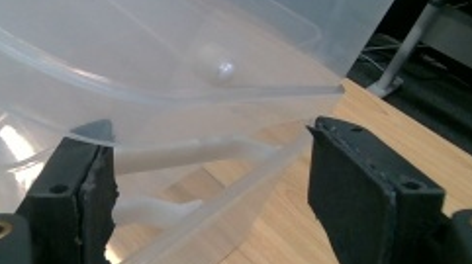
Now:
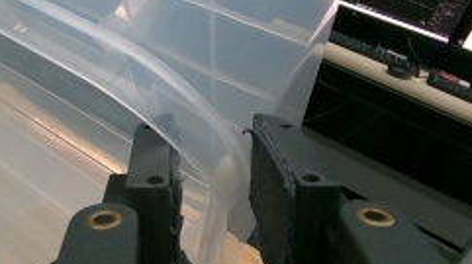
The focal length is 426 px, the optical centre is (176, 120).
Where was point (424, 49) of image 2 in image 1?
out of view
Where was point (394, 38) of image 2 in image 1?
out of view
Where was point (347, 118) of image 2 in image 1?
out of view
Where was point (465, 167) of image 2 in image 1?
out of view
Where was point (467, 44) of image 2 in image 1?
out of view
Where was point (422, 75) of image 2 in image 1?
out of view
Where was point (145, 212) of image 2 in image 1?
on the gripper
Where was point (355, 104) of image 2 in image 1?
out of view
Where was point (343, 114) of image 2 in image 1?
out of view
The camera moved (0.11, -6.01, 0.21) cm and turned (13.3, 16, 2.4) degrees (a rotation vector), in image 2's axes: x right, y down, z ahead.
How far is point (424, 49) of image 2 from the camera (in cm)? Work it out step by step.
In image 1: out of view, so can't triangulate
Depth ≈ 144.2 cm
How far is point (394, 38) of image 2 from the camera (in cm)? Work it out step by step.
In image 1: out of view, so can't triangulate
Depth ≈ 147.7 cm
